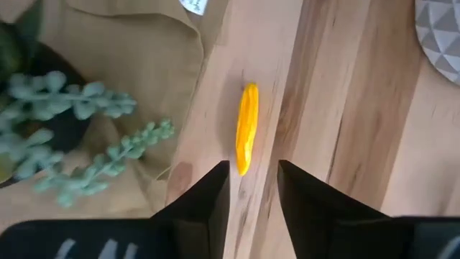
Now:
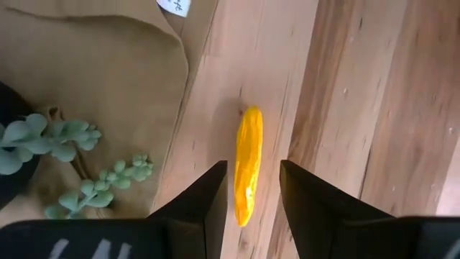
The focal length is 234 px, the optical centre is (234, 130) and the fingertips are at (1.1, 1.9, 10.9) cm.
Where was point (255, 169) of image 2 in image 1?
[252, 129]
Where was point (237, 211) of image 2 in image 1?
[237, 162]
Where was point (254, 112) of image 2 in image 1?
[252, 86]
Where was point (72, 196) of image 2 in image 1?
[115, 147]
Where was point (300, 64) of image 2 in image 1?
[288, 53]
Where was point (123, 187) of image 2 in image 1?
[152, 143]
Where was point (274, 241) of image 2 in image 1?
[267, 190]
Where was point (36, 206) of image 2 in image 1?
[86, 157]
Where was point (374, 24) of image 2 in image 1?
[344, 22]
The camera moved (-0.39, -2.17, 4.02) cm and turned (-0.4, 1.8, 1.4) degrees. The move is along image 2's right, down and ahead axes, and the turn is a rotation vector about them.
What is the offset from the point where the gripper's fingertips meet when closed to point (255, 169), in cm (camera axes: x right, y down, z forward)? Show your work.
In image 1: (252, 129)
Lens distortion: small
Corrected for the turn = (252, 129) rotated by (0.4, -1.8, -1.4) degrees = (245, 127)
Parallax in y = 127 - 169 = -42 px
Pixels from centre = 127 - 130 = -3 px
Depth = (focal length * move down - pixels from centre * move ahead) / parallax = (234 * (-2.17) - (-3) * 4.02) / (-42) = (-507.78 - (-12.06)) / (-42) = -495.72 / (-42) = 11.8 cm
Right of the camera = (x - centre x) * depth / focal length = (255 - 234) * 11.8 / 234 = 1.1 cm
Down from the camera = (y - centre y) * depth / focal length = (169 - 130) * 11.8 / 234 = 2.0 cm
From the fingertips = (right, down, depth) - fingertips = (1.1, 2.0, 11.8) - (1.1, 1.9, 10.9) = (0.0, 0.1, 0.9) cm
Between the fingers? maybe
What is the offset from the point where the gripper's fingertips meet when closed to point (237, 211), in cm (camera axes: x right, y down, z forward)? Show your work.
In image 1: (237, 162)
Lens distortion: small
Corrected for the turn = (237, 162) rotated by (0.4, -1.8, -1.4) degrees = (230, 160)
Parallax in y = 160 - 211 = -51 px
Pixels from centre = 160 - 130 = 30 px
Depth = (focal length * move down - pixels from centre * move ahead) / parallax = (234 * (-2.17) - 30 * 4.02) / (-51) = (-507.78 - 120.6) / (-51) = -628.38 / (-51) = 12.3 cm
Right of the camera = (x - centre x) * depth / focal length = (237 - 234) * 12.3 / 234 = 0.2 cm
Down from the camera = (y - centre y) * depth / focal length = (211 - 130) * 12.3 / 234 = 4.3 cm
From the fingertips = (right, down, depth) - fingertips = (0.2, 4.3, 12.3) - (1.1, 1.9, 10.9) = (-0.9, 2.4, 1.4) cm
Between the fingers? no
